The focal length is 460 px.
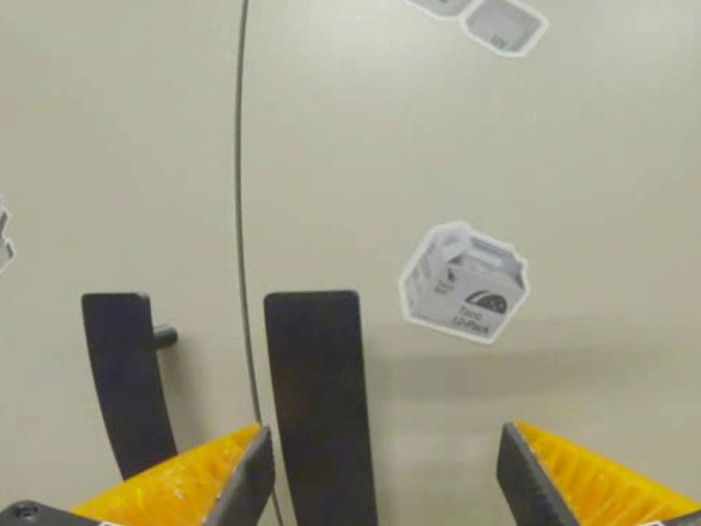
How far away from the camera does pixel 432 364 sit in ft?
0.55

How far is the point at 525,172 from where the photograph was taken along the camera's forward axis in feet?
0.53

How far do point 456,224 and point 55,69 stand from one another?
0.752 feet

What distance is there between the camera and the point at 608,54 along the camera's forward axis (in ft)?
0.51

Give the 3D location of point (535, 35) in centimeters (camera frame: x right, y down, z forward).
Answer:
(7.8, -11.1, 15.9)

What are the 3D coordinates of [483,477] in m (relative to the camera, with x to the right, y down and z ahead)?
(0.055, 0.104, 0.166)

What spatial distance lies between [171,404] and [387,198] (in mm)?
139

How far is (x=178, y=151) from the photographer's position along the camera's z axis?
180 millimetres

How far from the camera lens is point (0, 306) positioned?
191 mm

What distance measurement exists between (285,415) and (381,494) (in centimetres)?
7.2

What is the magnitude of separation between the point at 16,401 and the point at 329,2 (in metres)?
0.29

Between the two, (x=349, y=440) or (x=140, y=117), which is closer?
(x=349, y=440)

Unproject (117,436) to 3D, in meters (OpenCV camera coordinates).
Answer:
(-0.094, 0.078, 0.152)

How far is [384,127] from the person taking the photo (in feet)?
0.55

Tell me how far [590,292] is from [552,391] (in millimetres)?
48

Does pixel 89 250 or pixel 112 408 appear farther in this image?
pixel 89 250

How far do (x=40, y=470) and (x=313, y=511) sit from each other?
185mm

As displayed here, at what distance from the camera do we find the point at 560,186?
0.525 feet

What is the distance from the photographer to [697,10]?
0.14 meters

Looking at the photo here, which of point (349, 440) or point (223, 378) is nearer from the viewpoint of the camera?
point (349, 440)

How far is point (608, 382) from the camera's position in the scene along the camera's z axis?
0.16 m
